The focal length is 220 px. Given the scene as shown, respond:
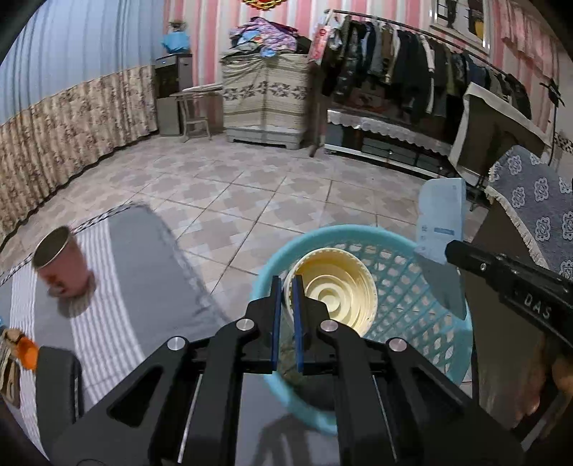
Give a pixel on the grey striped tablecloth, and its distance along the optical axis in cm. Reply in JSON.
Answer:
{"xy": [136, 271], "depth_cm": 22.0}

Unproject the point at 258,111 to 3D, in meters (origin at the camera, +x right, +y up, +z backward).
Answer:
(-0.240, 1.009, -1.714)

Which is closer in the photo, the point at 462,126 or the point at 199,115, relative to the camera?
the point at 462,126

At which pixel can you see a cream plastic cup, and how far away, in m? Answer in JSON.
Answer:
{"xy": [338, 286], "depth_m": 0.130}

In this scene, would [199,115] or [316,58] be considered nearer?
[316,58]

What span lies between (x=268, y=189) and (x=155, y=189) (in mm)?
769

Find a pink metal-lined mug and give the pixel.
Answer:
[62,263]

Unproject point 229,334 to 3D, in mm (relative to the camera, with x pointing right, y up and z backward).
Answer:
(-20, -37, -70)

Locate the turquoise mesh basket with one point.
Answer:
[404,286]

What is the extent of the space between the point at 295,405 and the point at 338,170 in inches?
64.61

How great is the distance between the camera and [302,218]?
44.12 inches

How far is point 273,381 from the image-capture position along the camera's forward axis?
13.4 cm

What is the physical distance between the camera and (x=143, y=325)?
171 millimetres

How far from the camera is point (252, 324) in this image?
0.075 meters

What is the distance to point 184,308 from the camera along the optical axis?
196 mm

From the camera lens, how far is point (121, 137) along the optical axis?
1888 mm

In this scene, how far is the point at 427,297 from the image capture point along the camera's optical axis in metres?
0.249

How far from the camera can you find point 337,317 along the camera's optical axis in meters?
0.122

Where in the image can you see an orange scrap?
[27, 353]

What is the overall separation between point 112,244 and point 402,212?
1.392 metres

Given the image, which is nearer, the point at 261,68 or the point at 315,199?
the point at 315,199

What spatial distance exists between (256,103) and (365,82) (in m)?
0.985
